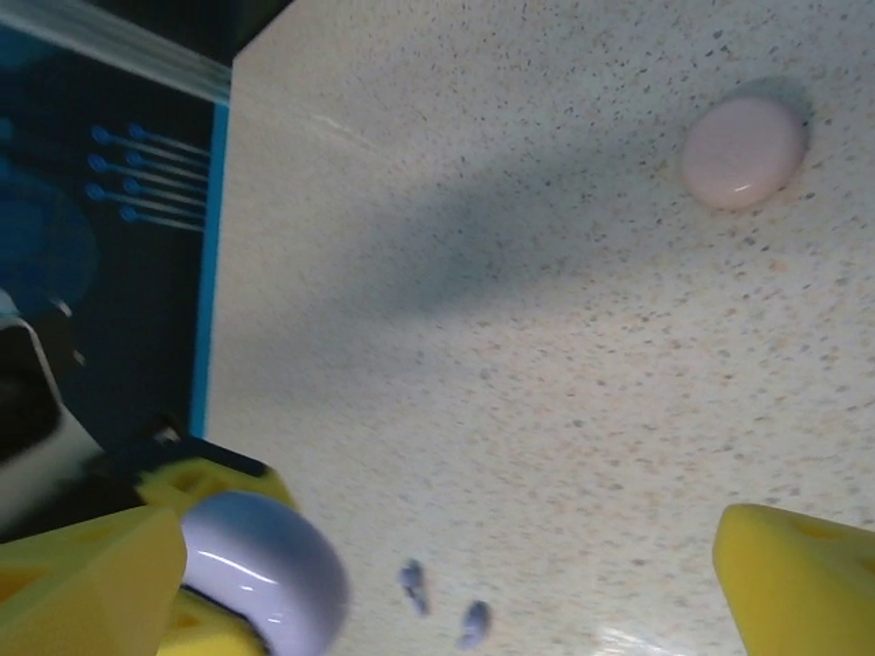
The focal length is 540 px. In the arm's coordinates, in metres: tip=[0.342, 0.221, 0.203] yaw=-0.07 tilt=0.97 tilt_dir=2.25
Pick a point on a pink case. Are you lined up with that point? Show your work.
Pink case: pixel (743, 151)
Going straight down, the gripper lands at: (766, 472)
Error right in the image ≈ 0.012 m (as if seen from straight overhead; perspective puts the point's pixel left of the landing spot)
Error up in the image ≈ 0.135 m
Image right, in the arm's axes = (cos(yaw), sin(yaw)) = (cos(-0.07), sin(-0.07)) = (0.998, -0.070)
Image up, in the arm's axes = (-sin(yaw), cos(yaw)) = (0.070, 0.998)
Move = error right * image right + error up * image up = 0.012 * (0.998, -0.070) + 0.135 * (0.070, 0.998) = (0.021, 0.134) m
New position = tip + move = (0.342, 0.221) + (0.021, 0.134) = (0.363, 0.355) m
Distance to move = sqrt(0.021^2 + 0.134^2) = 0.136 m
Lined up (within 0.02 m)? 0.136 >= 0.02, so no
